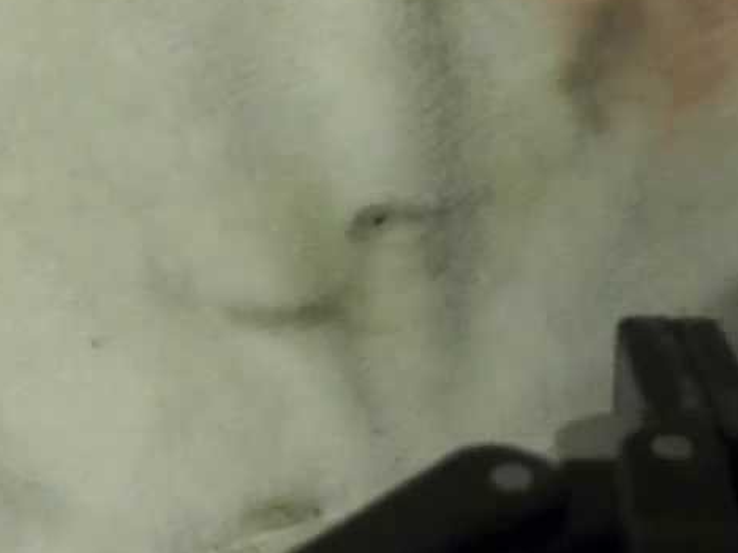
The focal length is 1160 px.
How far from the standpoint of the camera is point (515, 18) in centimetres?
18.9

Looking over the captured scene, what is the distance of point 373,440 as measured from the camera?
227mm

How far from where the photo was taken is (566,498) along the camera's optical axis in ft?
0.405

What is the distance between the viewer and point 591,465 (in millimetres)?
133

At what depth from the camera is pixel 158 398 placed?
0.224 meters

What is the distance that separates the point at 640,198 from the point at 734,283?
25 millimetres

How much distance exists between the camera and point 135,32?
7.30 inches

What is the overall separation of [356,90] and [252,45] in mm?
19

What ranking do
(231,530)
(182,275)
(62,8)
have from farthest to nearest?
1. (231,530)
2. (182,275)
3. (62,8)

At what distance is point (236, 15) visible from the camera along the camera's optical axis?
0.184m

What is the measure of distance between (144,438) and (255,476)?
23mm

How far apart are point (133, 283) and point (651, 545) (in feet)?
0.423

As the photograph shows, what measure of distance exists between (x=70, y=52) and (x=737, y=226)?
0.119 metres

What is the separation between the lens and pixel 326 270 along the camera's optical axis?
214 millimetres

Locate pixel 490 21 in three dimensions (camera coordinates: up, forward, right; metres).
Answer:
(0.042, 0.190, 0.020)

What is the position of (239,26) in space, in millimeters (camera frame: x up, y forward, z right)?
(40, 185, -20)

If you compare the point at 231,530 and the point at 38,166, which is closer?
the point at 38,166

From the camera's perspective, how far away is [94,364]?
0.220 m

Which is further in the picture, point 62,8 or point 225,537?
point 225,537

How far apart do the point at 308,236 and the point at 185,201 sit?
0.075 ft

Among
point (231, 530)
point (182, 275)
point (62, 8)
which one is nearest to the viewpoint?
point (62, 8)

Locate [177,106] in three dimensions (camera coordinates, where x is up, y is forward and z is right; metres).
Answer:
(0.028, 0.191, -0.031)

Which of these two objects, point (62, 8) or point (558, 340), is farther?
point (558, 340)
